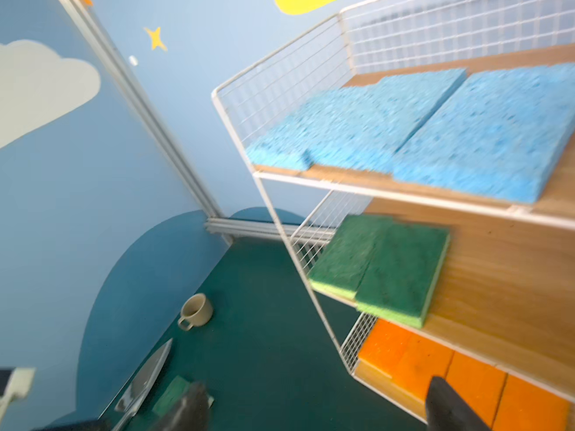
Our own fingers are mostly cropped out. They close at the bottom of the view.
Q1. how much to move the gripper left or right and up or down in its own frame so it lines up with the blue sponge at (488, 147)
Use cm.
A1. The in-plane displacement from the gripper axis to the blue sponge at (488, 147) amounts to 9 cm to the right and 6 cm up.

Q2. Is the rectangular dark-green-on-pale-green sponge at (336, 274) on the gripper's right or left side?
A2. In this image, the rectangular dark-green-on-pale-green sponge at (336, 274) sits on the gripper's right.

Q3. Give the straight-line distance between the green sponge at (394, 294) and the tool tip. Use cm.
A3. Distance from the claw tips to the green sponge at (394, 294) is estimated at 24 cm.

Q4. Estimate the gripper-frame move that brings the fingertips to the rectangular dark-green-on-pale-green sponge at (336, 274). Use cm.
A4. The fingertips will meet the rectangular dark-green-on-pale-green sponge at (336, 274) after a gripper-frame move of 3 cm to the right, 12 cm down and 24 cm forward.

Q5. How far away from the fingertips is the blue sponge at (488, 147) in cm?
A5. The blue sponge at (488, 147) sits 15 cm from the gripper's fingertips.

